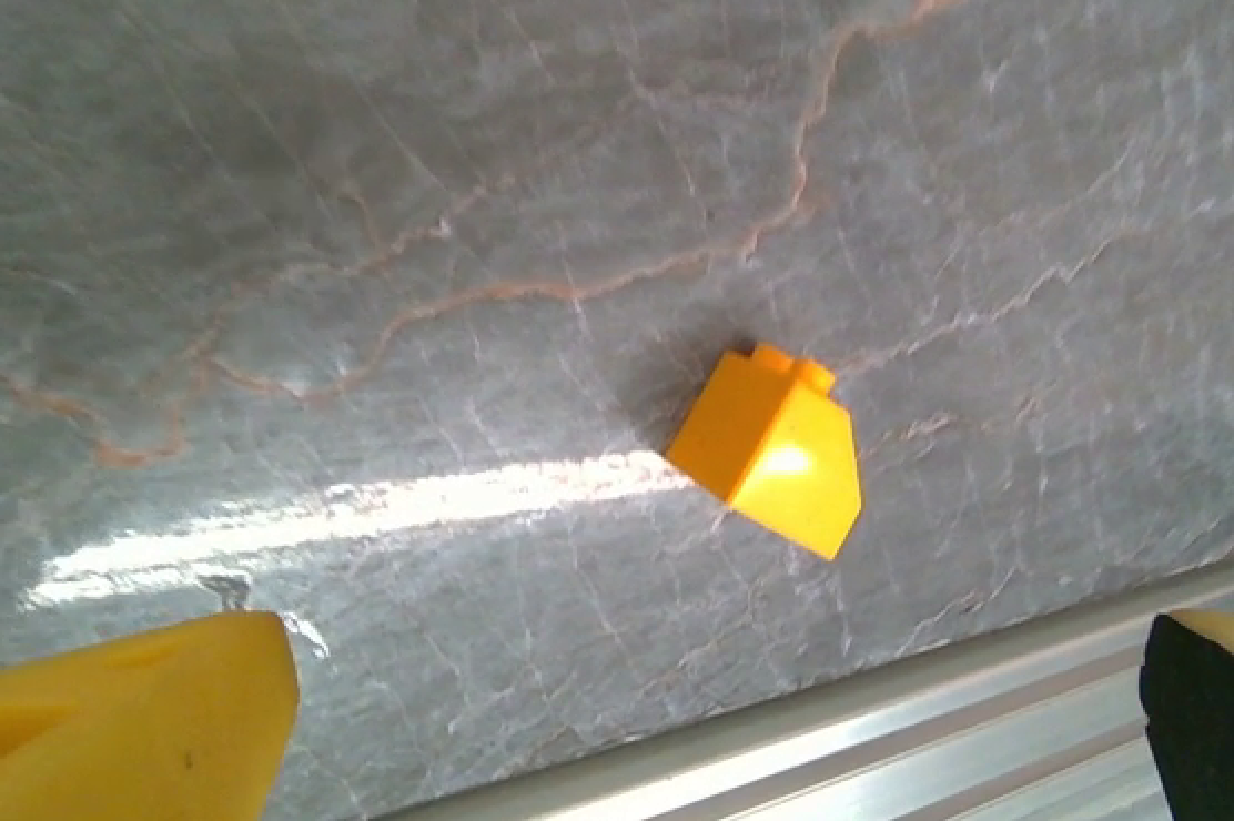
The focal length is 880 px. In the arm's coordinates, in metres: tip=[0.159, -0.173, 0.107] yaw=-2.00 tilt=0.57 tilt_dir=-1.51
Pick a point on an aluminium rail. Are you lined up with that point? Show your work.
Aluminium rail: at (933, 711)
Spot straight below the gripper: (479, 426)
Offset right in the picture ≈ 0.121 m
Offset up in the picture ≈ -0.104 m
Picture right, in the arm's axes = (cos(yaw), sin(yaw)) = (cos(-2.00), sin(-2.00)) = (-0.416, -0.909)
Picture up, in the arm's axes = (-sin(yaw), cos(yaw)) = (0.909, -0.416)
Move = offset right · picture right + offset up · picture up = 0.121 · (-0.416, -0.909) + (-0.104) · (0.909, -0.416) = (-0.145, -0.067) m
Goal = tip + move = (0.159, -0.173) + (-0.145, -0.067) = (0.014, -0.240) m
Distance to move = √((-0.145)² + (-0.067)²) = 0.160 m
Lined up (within 0.02 m)? 0.160 ≥ 0.02, so no
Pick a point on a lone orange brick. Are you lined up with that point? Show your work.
Lone orange brick: at (771, 453)
Spot straight below the gripper: (479, 426)
Offset right in the picture ≈ 0.049 m
Offset up in the picture ≈ -0.005 m
Picture right, in the arm's axes = (cos(yaw), sin(yaw)) = (cos(-2.00), sin(-2.00)) = (-0.416, -0.909)
Picture up, in the arm's axes = (-sin(yaw), cos(yaw)) = (0.909, -0.416)
Move = offset right · picture right + offset up · picture up = 0.049 · (-0.416, -0.909) + (-0.005) · (0.909, -0.416) = (-0.025, -0.042) m
Goal = tip + move = (0.159, -0.173) + (-0.025, -0.042) = (0.134, -0.215) m
Distance to move = √((-0.025)² + (-0.042)²) = 0.049 m
Lined up (within 0.02 m)? 0.049 ≥ 0.02, so no
